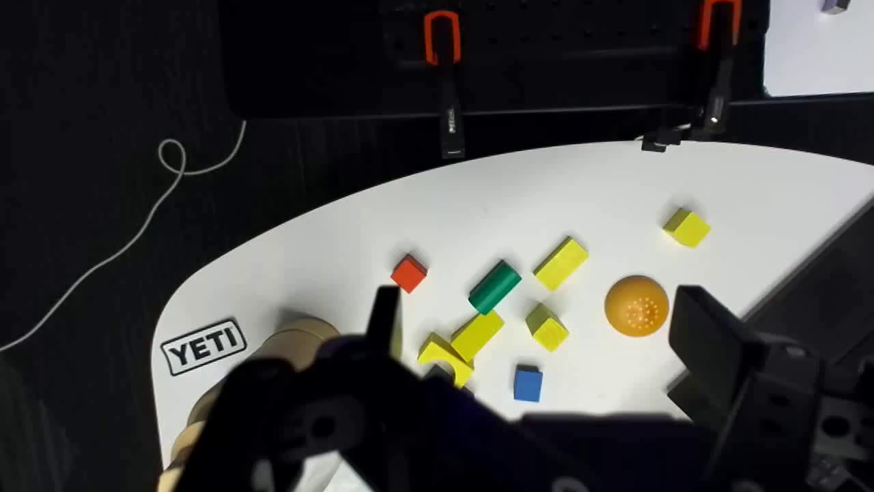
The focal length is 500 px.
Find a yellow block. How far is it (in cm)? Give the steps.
Position in the image: (565, 258)
Edges: (542, 283), (579, 244)
Span in pixels = √((579 - 542)² + (283 - 244)²) = 54 px
Physical span ≈ 5.8 cm
Depth = focal length × physical span / span in pixels = 500 × 5.8 / 54 = 53.7 cm
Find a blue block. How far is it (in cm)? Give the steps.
Position in the image: (529, 376)
Edges: (525, 400), (530, 366)
Span in pixels = √((530 - 525)² + (400 - 366)²) = 34 px
Physical span ≈ 4.0 cm
Depth = focal length × physical span / span in pixels = 500 × 4.0 / 34 = 58.8 cm
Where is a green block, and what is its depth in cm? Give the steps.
Position in the image: (502, 279)
Edges: (474, 307), (512, 268)
Span in pixels = √((512 - 474)² + (307 - 268)²) = 54 px
Physical span ≈ 5.9 cm
Depth = focal length × physical span / span in pixels = 500 × 5.9 / 54 = 54.6 cm
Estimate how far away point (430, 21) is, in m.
0.472
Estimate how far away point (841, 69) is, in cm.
51.4
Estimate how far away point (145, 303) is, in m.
1.429
